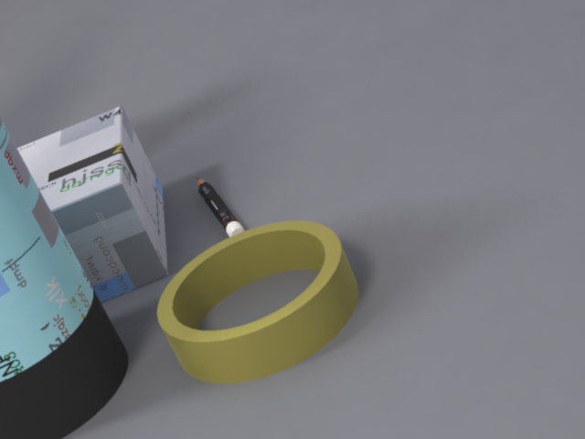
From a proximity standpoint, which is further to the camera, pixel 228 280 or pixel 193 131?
pixel 193 131

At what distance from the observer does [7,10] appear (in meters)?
1.257

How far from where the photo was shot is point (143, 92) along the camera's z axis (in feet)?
2.926

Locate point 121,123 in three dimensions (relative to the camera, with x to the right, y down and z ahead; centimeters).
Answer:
(-9.7, -5.4, 68.0)

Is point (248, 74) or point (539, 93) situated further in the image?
point (248, 74)

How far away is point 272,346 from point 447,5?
14.84 inches

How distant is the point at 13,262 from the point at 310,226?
143 mm

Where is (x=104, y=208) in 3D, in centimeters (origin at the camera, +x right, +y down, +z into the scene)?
(-9.6, -0.5, 61.4)

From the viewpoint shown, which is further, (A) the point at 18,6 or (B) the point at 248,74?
(A) the point at 18,6

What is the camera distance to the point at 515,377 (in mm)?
465

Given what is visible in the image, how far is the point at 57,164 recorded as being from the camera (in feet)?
2.174

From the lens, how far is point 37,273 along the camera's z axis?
522 mm

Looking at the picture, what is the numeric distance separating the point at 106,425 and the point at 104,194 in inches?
5.02

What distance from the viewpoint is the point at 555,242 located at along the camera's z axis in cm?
53.2

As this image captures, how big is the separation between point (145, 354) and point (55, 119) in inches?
14.95

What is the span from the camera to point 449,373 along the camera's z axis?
1.580ft

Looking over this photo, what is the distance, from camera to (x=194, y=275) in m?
0.581
